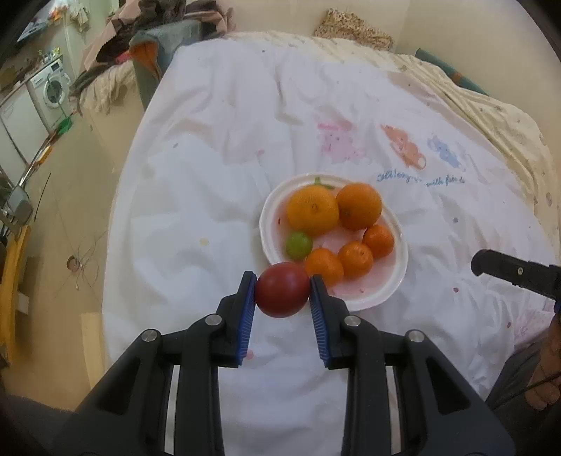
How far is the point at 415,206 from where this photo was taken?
0.310 m

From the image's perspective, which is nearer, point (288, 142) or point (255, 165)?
point (255, 165)

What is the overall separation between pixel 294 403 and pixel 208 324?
0.159m

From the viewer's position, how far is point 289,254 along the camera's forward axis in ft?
0.794

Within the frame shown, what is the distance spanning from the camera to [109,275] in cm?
21.8

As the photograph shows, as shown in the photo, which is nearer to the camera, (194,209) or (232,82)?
(194,209)

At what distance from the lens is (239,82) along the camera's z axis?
1.406 ft

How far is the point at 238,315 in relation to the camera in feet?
0.270

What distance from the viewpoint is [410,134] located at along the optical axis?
435 millimetres

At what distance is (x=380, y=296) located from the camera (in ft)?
0.708

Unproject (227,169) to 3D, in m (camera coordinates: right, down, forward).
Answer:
(-0.079, -0.081, 0.299)

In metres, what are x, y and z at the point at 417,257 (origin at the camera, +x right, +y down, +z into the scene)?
(0.196, 0.047, 0.265)

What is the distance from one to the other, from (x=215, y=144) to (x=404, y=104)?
0.601 metres

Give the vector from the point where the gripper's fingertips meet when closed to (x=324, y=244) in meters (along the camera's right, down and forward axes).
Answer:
(0.055, -0.011, 0.140)

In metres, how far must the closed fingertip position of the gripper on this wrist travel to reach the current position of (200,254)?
0.124

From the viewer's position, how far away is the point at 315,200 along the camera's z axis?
24.0cm

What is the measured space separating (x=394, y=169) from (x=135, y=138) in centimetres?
45.8

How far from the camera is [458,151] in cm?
44.1

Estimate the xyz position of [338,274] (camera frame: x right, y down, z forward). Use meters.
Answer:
(0.060, 0.052, 0.219)

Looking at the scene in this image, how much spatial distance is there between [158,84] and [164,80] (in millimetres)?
32

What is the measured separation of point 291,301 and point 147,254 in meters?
0.186

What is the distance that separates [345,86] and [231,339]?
665mm

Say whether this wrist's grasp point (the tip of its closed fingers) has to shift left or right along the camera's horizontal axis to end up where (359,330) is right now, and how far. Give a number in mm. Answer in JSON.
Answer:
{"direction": "right", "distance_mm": 30}

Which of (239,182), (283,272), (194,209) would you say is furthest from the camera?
(239,182)

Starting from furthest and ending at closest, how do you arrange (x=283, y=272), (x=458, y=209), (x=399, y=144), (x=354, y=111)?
(x=354, y=111), (x=399, y=144), (x=458, y=209), (x=283, y=272)

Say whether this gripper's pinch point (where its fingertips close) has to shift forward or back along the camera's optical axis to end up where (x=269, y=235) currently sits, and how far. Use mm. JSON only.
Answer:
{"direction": "forward", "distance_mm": 111}

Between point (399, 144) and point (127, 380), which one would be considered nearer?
point (127, 380)
